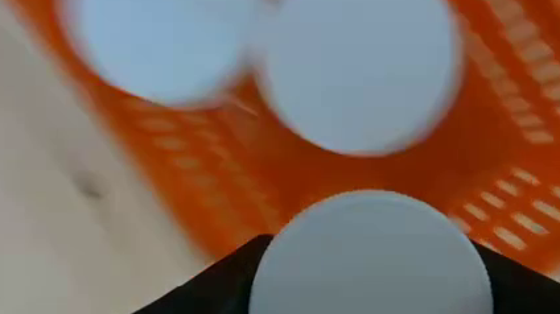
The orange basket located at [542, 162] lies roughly 8.0 cm from the fingertips.
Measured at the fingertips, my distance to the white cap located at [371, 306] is 3.4 cm.
